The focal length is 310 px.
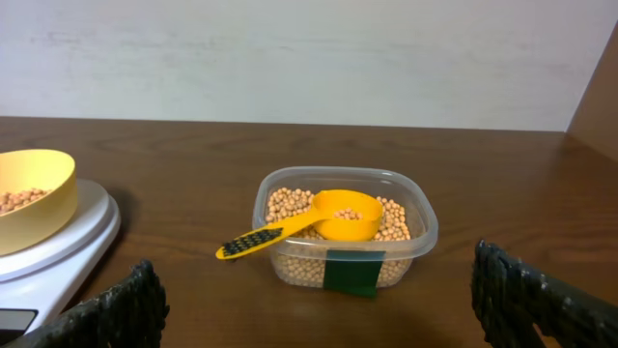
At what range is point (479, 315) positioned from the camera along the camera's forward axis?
0.277 feet

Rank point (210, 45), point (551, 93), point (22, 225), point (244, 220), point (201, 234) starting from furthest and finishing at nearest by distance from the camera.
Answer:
1. point (551, 93)
2. point (210, 45)
3. point (244, 220)
4. point (201, 234)
5. point (22, 225)

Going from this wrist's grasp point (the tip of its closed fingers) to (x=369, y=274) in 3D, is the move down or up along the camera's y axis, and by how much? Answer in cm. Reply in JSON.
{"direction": "down", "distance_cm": 5.1}

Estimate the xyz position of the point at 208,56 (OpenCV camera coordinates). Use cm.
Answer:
(-17.3, -20.4, 55.1)

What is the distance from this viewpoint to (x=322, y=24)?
1.740 ft

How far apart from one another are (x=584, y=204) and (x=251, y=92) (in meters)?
0.55

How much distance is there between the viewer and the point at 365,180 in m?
0.33

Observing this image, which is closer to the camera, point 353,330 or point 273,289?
point 353,330

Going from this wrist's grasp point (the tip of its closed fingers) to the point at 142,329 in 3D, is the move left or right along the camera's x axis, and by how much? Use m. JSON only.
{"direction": "left", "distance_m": 0.046}

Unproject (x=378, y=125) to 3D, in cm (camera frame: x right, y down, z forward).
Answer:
(14.4, -9.4, 62.6)

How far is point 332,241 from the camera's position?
0.809 ft

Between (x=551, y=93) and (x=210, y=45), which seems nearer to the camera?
(x=210, y=45)

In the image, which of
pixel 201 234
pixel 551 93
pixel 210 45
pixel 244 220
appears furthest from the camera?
pixel 551 93

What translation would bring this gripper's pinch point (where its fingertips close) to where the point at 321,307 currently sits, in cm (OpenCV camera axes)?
(1.4, 8.5, 18.1)

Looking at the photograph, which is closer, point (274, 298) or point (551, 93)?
point (274, 298)

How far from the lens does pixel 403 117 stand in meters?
0.62

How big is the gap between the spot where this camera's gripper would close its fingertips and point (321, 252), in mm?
151

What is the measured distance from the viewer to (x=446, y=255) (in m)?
0.34

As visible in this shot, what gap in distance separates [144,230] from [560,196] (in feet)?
1.80

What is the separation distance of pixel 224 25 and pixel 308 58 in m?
0.15

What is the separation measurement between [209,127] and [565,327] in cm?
59.1

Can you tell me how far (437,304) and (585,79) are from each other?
592mm

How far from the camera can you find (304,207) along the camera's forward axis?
0.31 metres

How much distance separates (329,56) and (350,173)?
30.6 cm

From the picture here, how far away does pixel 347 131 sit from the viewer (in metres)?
0.60

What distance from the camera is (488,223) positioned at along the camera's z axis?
38.2 cm

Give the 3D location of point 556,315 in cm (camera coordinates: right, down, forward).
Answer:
(5.2, 3.0, 6.4)
